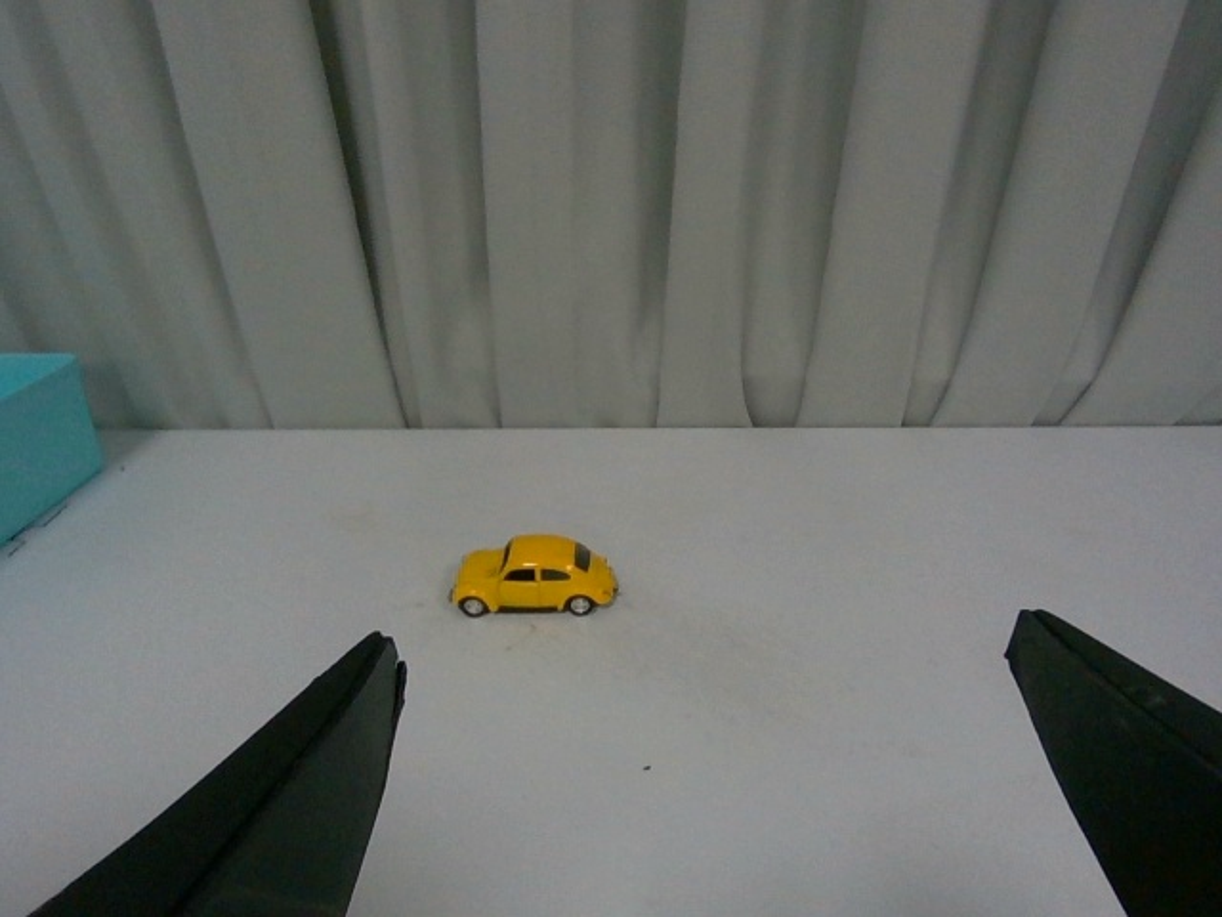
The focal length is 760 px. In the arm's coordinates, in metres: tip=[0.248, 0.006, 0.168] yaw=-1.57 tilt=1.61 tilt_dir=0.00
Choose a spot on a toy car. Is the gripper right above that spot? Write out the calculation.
Toy car: at (541, 572)
Spot straight below the gripper: below the image
Gap right in the image ≈ -0.053 m
Gap up in the image ≈ 0.293 m
Image right, in the arm's axes = (cos(yaw), sin(yaw)) = (cos(-1.57), sin(-1.57)) = (0.001, -1.000)
Image up, in the arm's axes = (-sin(yaw), cos(yaw)) = (1.000, 0.001)
Move = gap right × image right + gap up × image up = -0.053 × (0.001, -1.000) + 0.293 × (1.000, 0.001) = (0.293, 0.053) m
New position = tip + move = (0.248, 0.006) + (0.293, 0.053) = (0.541, 0.059) m
Length of the move = √(0.293² + 0.053²) = 0.298 m
Lined up (within 0.02 m)? 0.298 ≥ 0.02, so no
